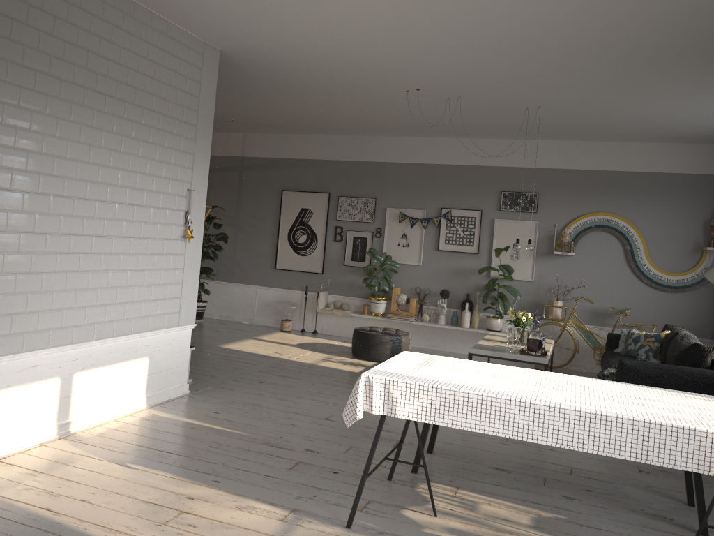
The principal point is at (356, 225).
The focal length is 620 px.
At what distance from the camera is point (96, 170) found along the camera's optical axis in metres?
4.15

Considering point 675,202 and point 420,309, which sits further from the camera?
point 420,309

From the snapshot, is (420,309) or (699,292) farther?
(420,309)

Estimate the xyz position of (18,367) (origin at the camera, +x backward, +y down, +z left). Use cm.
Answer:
(-370, 85, 203)

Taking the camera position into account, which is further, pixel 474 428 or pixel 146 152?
pixel 146 152

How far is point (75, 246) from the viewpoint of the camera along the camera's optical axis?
13.2 ft

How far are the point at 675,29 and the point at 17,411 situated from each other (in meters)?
4.81

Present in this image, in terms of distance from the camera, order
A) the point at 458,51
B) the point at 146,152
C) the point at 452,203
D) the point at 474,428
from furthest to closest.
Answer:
the point at 452,203, the point at 458,51, the point at 146,152, the point at 474,428

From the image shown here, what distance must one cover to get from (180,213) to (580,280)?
17.7 feet

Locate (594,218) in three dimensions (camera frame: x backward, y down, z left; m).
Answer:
(-8.03, -0.10, -3.09)

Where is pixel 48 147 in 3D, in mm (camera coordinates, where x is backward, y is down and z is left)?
(-3763, -476, 1882)

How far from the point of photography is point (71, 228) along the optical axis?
3.98 meters

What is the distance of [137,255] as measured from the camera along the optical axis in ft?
15.1

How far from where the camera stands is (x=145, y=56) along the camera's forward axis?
452cm

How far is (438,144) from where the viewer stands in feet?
28.9

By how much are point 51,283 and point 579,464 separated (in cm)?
375

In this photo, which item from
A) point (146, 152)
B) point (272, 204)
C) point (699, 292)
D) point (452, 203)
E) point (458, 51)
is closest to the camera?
point (146, 152)

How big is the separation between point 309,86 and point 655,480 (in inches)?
183

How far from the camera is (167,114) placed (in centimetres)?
480

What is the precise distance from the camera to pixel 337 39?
4.86 meters

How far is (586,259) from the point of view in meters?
8.07

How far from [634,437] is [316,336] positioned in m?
6.59

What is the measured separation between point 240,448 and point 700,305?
20.1ft
